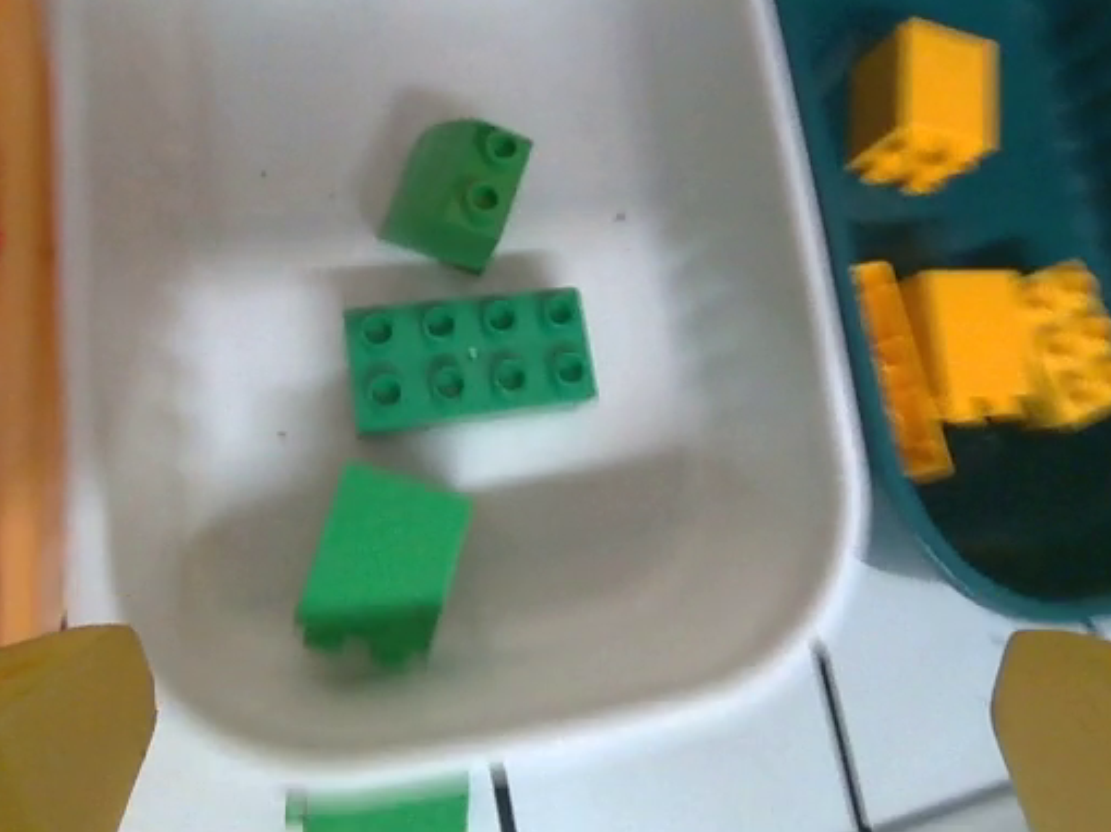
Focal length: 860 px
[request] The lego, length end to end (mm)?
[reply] 63
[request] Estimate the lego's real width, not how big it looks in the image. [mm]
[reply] 31
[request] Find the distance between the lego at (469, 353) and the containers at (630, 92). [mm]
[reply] 106
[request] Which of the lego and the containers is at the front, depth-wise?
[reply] lego
